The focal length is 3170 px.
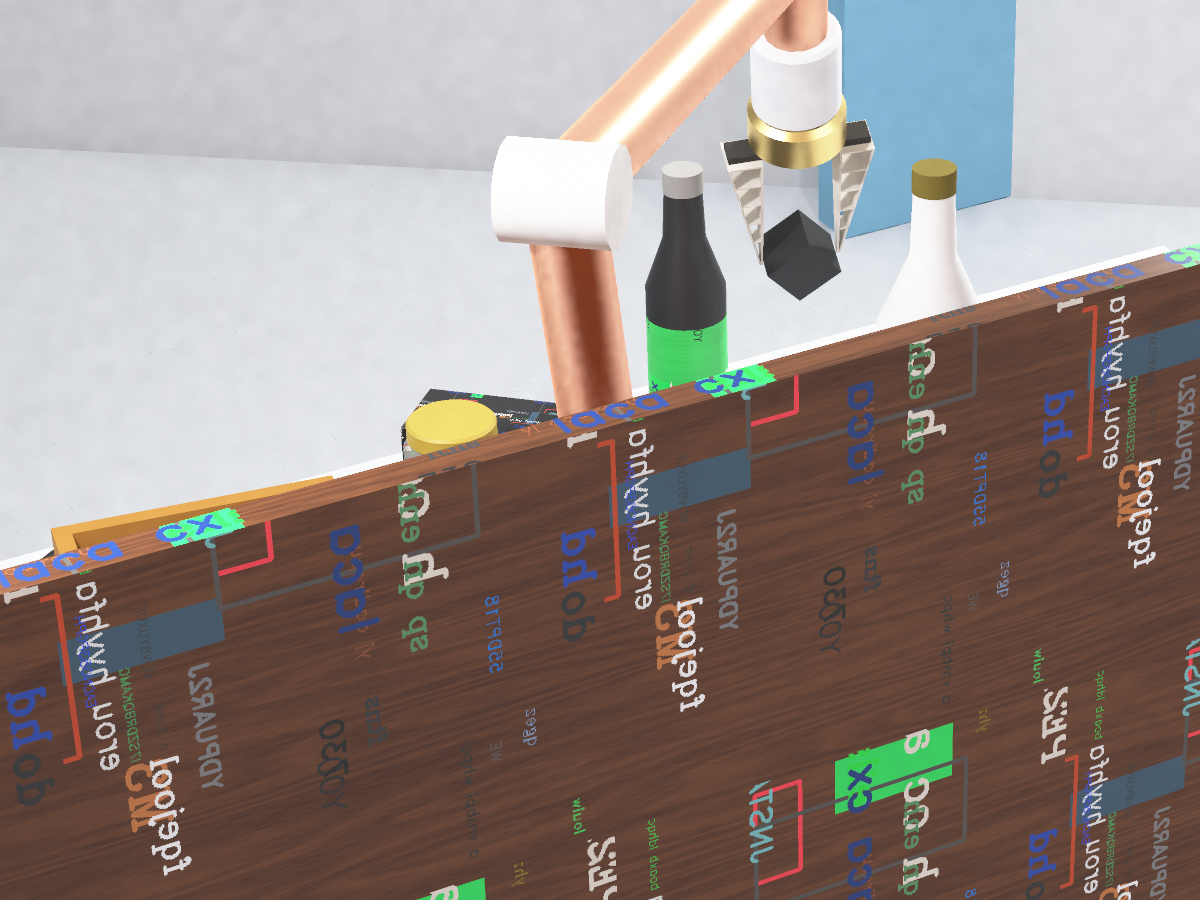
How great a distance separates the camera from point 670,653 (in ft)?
5.117

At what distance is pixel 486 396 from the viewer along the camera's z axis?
2343mm

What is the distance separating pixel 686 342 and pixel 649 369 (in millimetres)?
48

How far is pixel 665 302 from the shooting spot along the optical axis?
2322mm

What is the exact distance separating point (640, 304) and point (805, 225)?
81.02 inches

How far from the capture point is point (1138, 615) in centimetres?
169.9

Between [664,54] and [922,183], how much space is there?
32.2 cm

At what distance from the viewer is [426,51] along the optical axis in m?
4.713

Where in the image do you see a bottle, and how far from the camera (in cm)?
(684,289), 231.6 cm

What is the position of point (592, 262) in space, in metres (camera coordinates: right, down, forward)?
(-0.004, -0.101, 1.705)

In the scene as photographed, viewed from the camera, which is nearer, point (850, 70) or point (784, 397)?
point (784, 397)

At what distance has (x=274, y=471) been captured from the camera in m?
3.998

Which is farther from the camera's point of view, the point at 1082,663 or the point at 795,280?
the point at 795,280

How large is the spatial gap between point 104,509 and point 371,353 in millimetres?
504

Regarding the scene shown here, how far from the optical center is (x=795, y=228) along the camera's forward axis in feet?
7.602

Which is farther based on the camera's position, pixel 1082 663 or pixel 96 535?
pixel 96 535

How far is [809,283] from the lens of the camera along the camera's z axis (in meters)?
2.327

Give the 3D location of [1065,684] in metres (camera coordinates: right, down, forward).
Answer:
(0.249, 0.125, 1.695)
